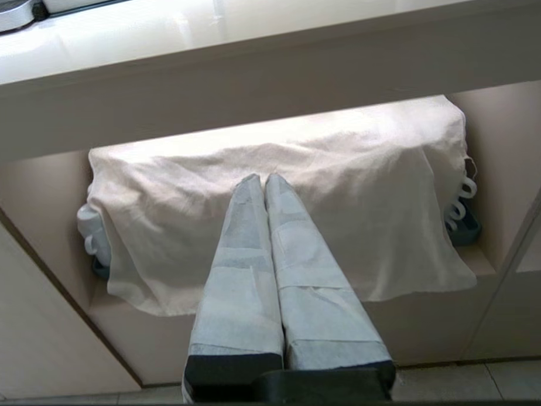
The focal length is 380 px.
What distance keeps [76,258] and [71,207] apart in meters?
0.105

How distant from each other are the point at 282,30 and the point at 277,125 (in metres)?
0.375

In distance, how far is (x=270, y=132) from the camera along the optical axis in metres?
0.770

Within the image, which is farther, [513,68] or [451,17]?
[513,68]

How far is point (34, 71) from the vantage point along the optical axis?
0.419 metres

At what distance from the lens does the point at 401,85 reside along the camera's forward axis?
46.1 cm

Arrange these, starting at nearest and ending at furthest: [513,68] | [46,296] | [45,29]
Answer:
[513,68], [45,29], [46,296]

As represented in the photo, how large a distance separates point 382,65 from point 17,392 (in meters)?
1.201

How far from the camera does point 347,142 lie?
2.413ft

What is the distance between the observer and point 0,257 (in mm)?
592

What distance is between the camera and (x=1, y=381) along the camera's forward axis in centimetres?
92.9

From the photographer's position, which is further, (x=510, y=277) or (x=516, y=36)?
(x=510, y=277)

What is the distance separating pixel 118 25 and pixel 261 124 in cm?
34.2

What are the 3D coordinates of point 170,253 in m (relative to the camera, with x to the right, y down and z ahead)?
(-0.204, 0.102, 0.756)

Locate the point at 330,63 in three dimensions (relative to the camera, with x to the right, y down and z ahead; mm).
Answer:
(65, -154, 431)

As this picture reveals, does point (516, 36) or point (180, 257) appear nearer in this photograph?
point (516, 36)

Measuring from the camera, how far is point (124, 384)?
38.09 inches

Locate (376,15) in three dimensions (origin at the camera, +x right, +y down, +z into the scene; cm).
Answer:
(10.7, -19.1, 40.2)

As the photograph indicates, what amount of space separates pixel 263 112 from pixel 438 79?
20.4cm

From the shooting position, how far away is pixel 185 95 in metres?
0.442

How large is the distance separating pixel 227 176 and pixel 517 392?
2.859ft

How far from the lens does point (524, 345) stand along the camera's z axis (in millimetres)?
956

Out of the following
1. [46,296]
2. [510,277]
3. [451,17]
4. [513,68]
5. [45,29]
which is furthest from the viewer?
[510,277]
